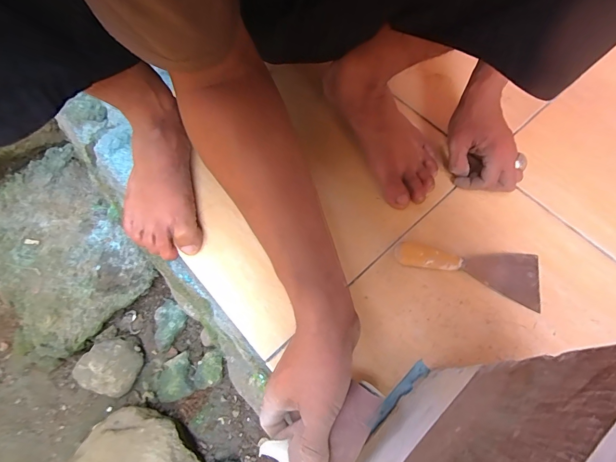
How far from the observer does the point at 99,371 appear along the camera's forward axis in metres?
0.70

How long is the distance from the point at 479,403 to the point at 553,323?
10.10 inches

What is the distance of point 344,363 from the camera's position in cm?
26.8

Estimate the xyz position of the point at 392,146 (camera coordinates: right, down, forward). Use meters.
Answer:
(0.109, -0.109, 0.452)

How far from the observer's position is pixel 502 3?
27.3cm

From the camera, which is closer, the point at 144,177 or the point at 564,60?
the point at 564,60

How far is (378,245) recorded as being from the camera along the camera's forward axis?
1.435 ft

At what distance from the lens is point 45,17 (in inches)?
9.24

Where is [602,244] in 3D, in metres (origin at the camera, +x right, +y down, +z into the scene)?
(0.372, 0.017, 0.454)

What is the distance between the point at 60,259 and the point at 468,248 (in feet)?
2.73

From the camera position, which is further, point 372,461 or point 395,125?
point 395,125

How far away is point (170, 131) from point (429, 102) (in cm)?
39.3

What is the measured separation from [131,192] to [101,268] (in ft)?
1.48

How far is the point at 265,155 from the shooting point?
281 mm

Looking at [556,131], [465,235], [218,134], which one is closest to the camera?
[218,134]

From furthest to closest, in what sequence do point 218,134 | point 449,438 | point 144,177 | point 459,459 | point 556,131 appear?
point 556,131 > point 144,177 > point 218,134 > point 449,438 > point 459,459

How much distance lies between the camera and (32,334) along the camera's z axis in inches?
29.43

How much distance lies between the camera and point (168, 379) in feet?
2.44

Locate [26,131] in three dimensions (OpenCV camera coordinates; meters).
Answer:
(-0.189, -0.067, 0.227)

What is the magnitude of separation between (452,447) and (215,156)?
0.820 ft

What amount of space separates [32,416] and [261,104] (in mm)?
883

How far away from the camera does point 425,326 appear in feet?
1.30

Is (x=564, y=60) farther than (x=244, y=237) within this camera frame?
No
